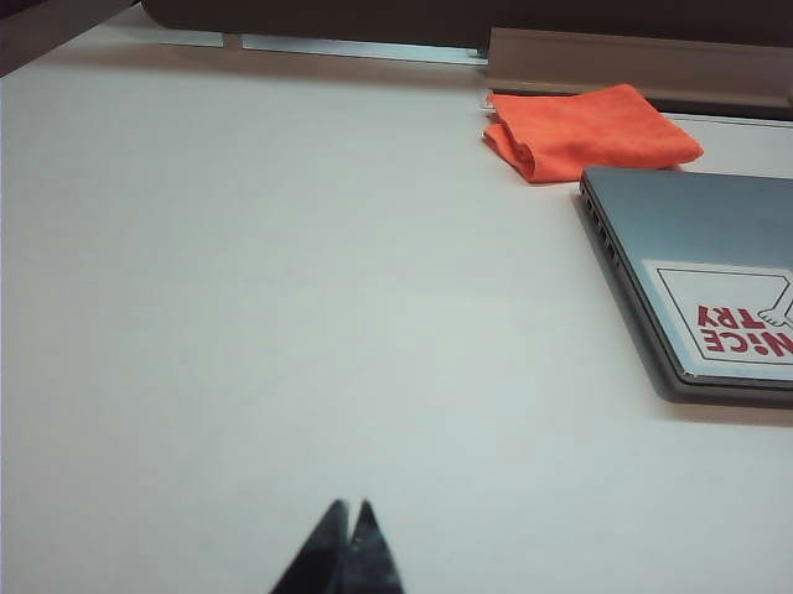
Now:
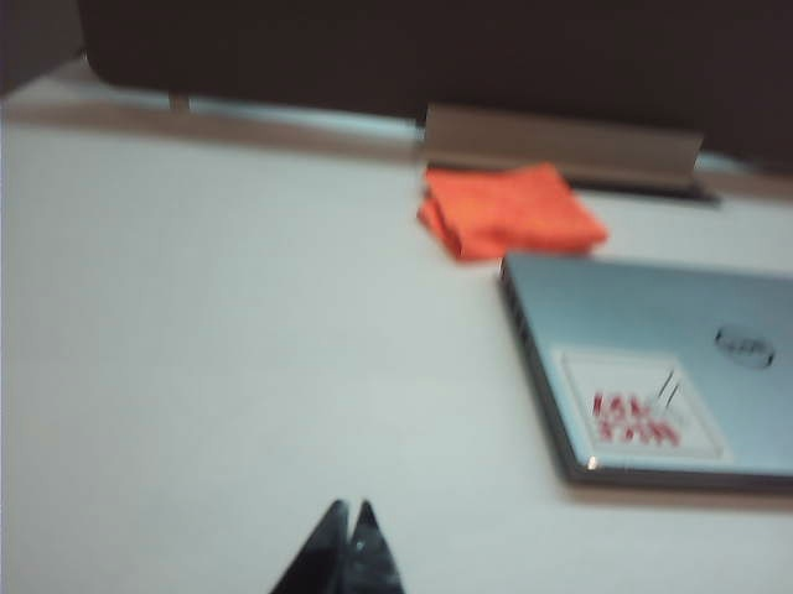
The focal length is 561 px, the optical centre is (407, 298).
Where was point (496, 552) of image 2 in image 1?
[592, 465]
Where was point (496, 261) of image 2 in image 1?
[573, 181]
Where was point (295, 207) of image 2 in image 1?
[354, 134]
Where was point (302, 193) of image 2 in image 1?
[361, 121]
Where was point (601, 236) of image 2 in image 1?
[692, 153]
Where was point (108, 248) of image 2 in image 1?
[167, 173]
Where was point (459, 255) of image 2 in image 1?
[530, 177]
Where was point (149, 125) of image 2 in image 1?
[204, 64]
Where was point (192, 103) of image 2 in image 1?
[244, 41]
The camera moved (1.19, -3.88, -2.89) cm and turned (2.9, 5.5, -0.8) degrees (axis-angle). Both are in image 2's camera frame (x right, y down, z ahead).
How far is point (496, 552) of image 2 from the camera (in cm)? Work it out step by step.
Same point in image 1: (592, 465)
Lens distortion: small
Corrected for the turn = (592, 465) rotated by (-2.9, -5.5, 0.8) degrees = (534, 494)
Parallax in y = 494 - 552 = -58 px
Pixels from centre = 494 - 298 = 196 px
Depth = (focal length * move down - pixels from centre * move ahead) / parallax = (561 * (-3.88) - 196 * (-2.89)) / (-58) = (-2176.68 - (-566.44)) / (-58) = -1610.24 / (-58) = 27.8 cm
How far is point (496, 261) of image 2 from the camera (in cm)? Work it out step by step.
Same point in image 1: (573, 181)
Lens distortion: small
Corrected for the turn = (573, 181) rotated by (-2.9, -5.5, 0.8) degrees = (516, 215)
Parallax in y = 215 - 261 = -46 px
Pixels from centre = 215 - 298 = -83 px
Depth = (focal length * move down - pixels from centre * move ahead) / parallax = (561 * (-3.88) - (-83) * (-2.89)) / (-46) = (-2176.68 - 239.87) / (-46) = -2416.55 / (-46) = 52.5 cm
